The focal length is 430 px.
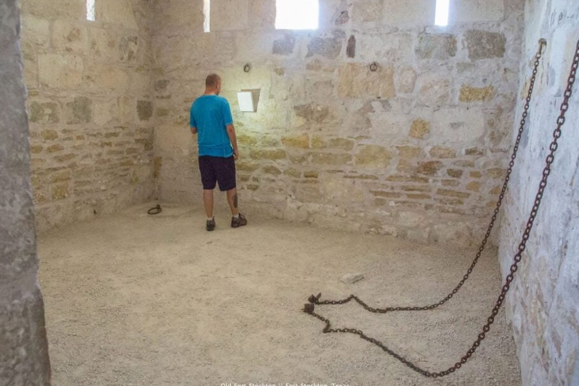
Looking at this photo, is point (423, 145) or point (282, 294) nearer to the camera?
point (282, 294)

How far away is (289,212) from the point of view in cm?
485

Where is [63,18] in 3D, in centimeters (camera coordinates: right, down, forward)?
(-221, -170, 416)

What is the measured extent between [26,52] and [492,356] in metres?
4.39

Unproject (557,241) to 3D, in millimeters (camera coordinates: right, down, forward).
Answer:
(1078, 195, 1721)

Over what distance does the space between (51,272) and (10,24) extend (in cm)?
287

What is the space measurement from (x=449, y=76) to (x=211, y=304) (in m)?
2.98

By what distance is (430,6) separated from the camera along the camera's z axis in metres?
4.00

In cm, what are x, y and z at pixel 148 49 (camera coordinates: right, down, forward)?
(-171, -175, 518)

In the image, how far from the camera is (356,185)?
14.7 ft

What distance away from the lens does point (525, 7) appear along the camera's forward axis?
371cm

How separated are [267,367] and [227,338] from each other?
0.37 meters

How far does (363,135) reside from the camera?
4.38m

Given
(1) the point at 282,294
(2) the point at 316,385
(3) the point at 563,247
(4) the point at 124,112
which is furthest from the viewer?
(4) the point at 124,112

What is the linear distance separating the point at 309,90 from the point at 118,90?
7.20 ft

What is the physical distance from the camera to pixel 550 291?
173 cm

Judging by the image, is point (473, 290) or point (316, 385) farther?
point (473, 290)

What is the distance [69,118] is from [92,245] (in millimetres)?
1371

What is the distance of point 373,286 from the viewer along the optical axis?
329cm

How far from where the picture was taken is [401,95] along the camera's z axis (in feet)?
13.7

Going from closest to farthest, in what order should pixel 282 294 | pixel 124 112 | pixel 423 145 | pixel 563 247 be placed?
pixel 563 247
pixel 282 294
pixel 423 145
pixel 124 112

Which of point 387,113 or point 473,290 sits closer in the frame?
point 473,290

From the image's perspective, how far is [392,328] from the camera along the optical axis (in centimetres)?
265
